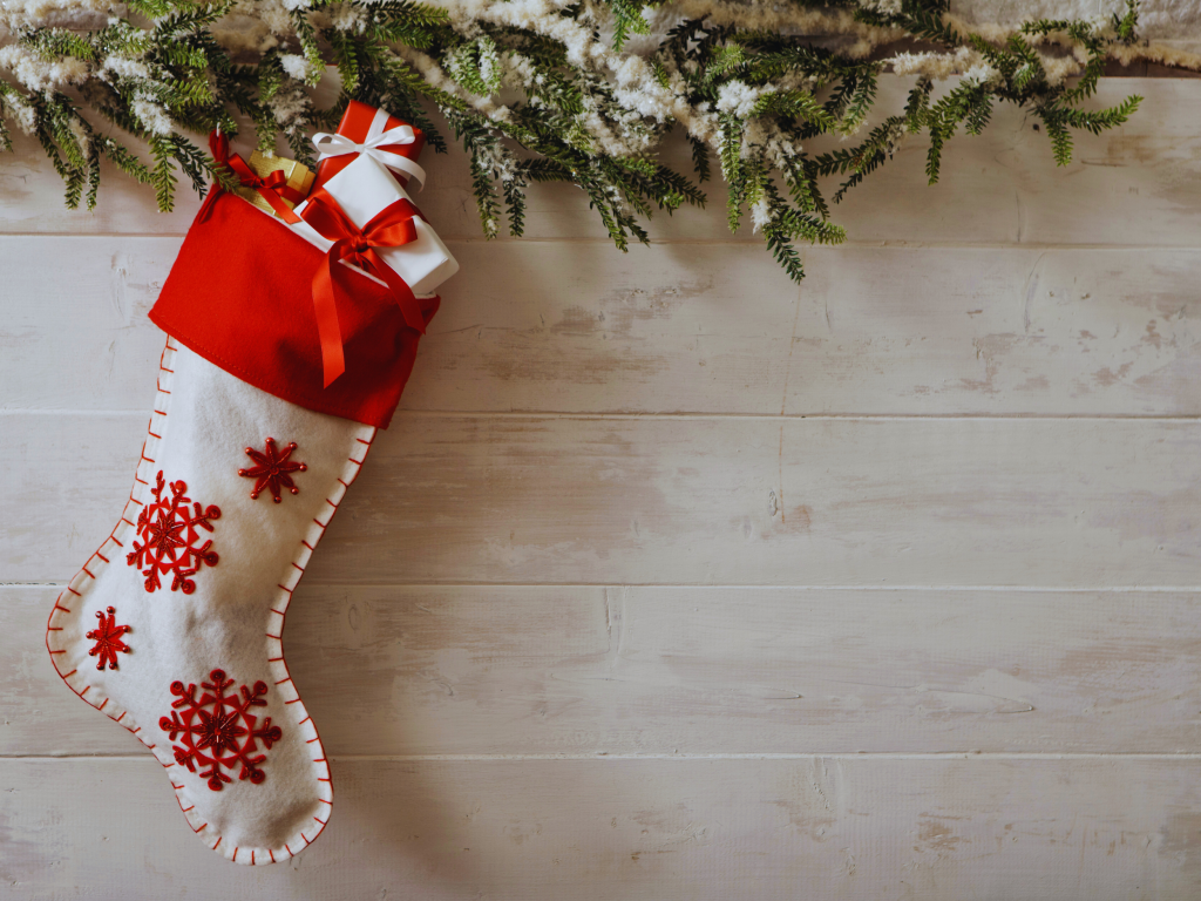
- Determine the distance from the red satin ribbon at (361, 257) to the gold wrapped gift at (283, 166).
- 87 millimetres
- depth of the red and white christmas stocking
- 564 millimetres
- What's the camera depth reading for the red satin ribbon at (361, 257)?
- 549 millimetres
